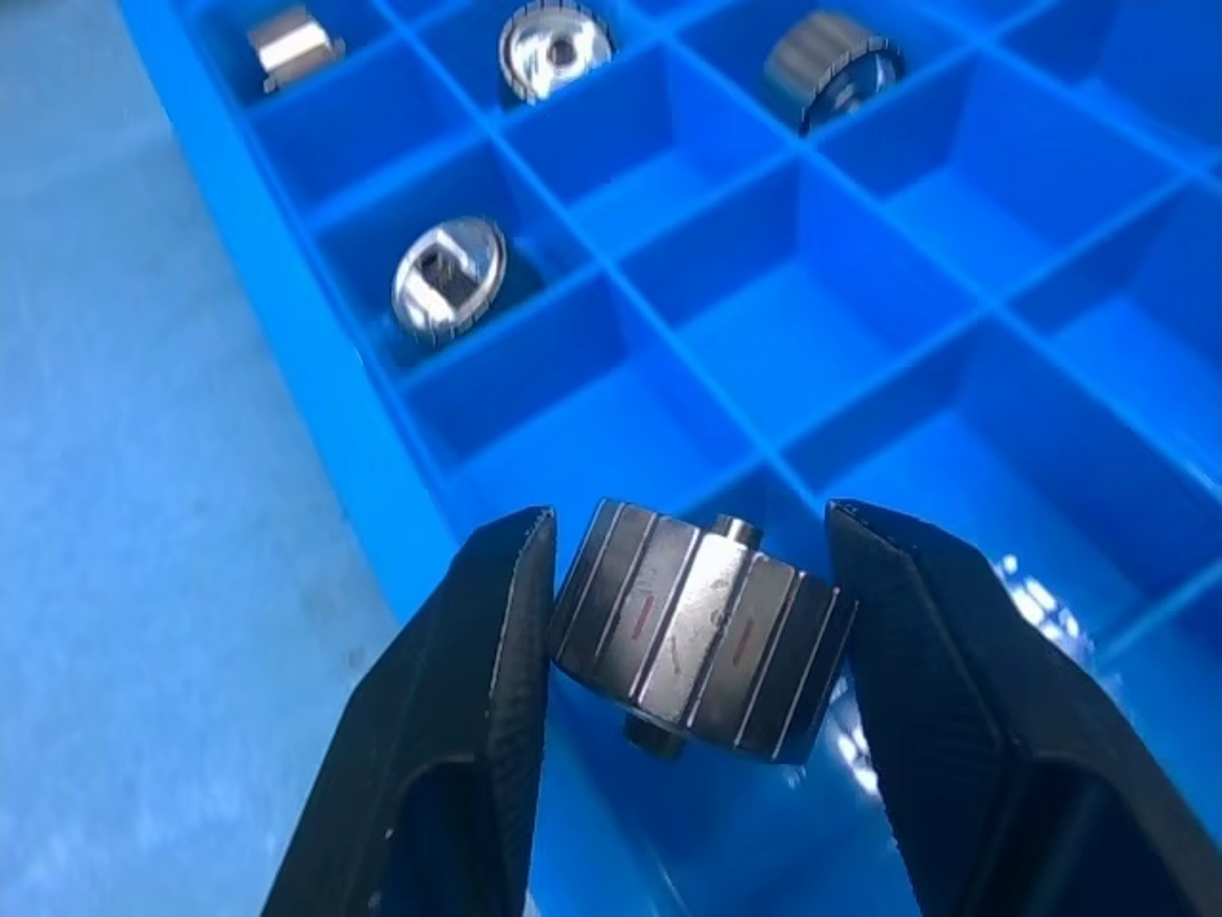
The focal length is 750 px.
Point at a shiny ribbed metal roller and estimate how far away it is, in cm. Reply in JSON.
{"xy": [707, 635], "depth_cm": 8.1}
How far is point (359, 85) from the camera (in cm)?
20.2
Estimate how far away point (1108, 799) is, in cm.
5.4
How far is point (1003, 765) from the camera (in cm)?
5.7
